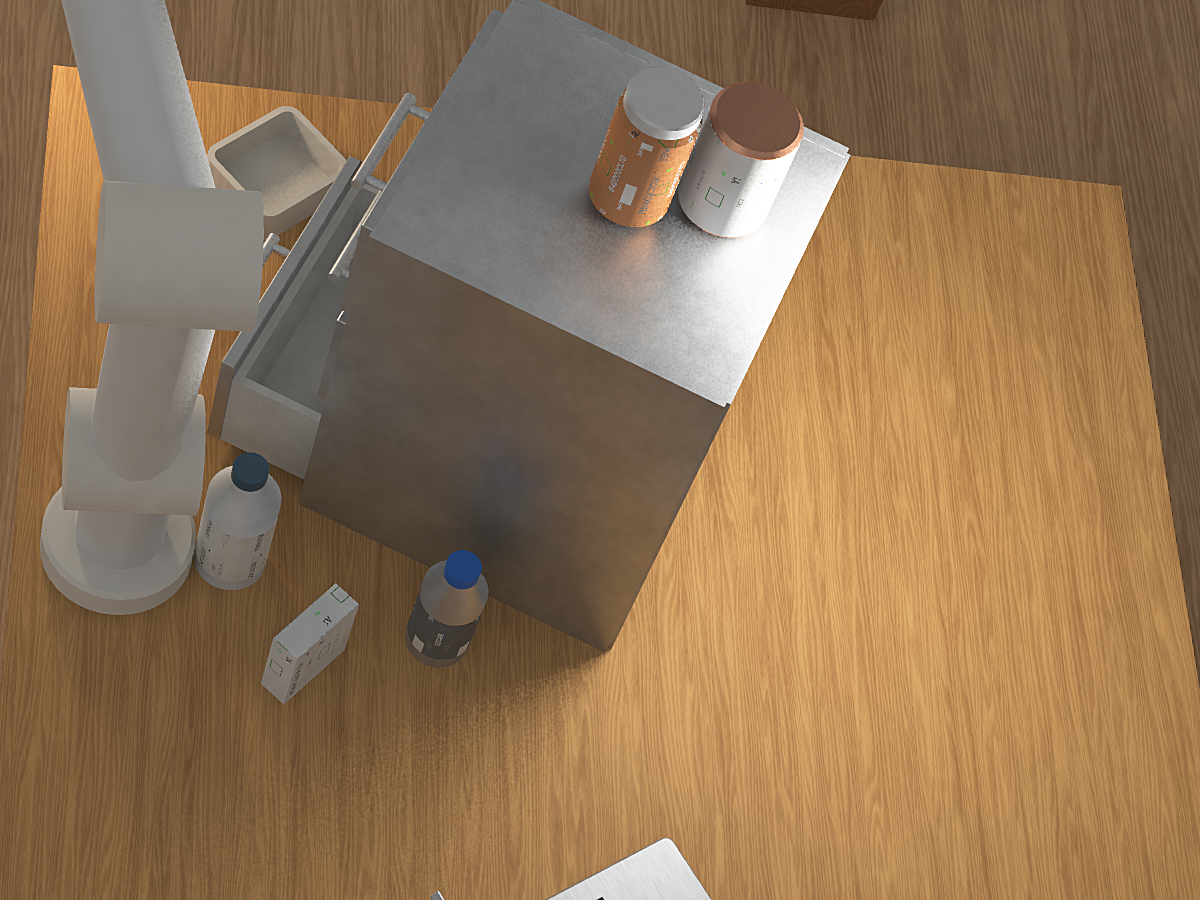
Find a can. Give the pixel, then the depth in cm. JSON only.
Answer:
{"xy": [740, 159], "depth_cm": 218.3}

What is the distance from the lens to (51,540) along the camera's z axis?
2.42 m

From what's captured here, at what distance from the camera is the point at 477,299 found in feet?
7.22

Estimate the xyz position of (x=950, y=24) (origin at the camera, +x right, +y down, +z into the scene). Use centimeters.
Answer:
(48.9, -59.4, 403.2)

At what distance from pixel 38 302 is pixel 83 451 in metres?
0.34

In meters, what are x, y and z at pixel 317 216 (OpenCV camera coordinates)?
(-0.248, -0.205, 2.534)

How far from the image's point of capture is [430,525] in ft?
8.11

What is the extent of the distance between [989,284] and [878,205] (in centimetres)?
13.5

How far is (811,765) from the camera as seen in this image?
2.51 meters

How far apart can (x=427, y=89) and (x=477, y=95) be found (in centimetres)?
149.5

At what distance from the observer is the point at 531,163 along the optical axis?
2264mm

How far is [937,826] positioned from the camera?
2.50 m

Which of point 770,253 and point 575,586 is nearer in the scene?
point 770,253

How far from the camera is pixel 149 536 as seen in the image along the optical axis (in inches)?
94.05

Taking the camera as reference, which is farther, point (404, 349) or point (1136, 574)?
point (1136, 574)

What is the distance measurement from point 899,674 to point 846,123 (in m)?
1.47

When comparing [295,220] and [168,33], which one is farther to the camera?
[295,220]

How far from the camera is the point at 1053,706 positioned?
8.512ft

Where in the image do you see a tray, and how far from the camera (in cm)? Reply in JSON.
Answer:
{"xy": [278, 166], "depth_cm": 271.1}
